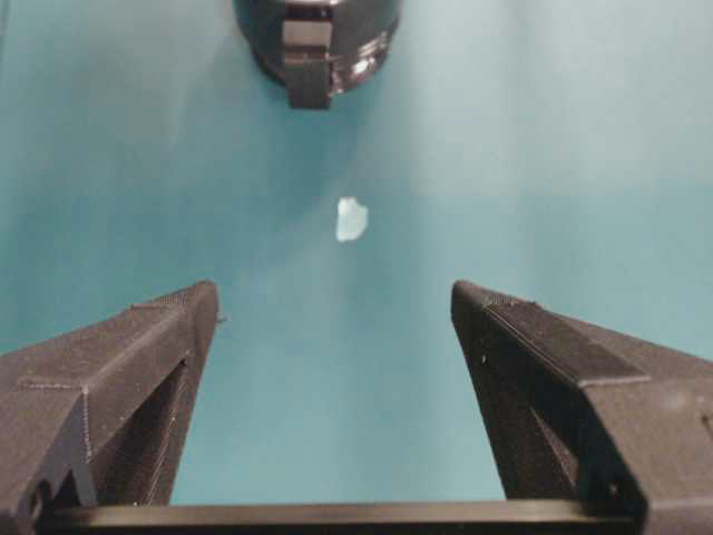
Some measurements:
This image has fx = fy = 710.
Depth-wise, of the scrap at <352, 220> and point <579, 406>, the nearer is point <579, 406>.
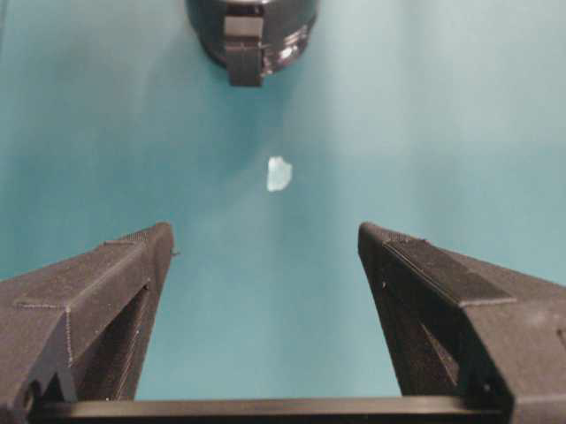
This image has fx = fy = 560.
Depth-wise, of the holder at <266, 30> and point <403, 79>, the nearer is the holder at <266, 30>.
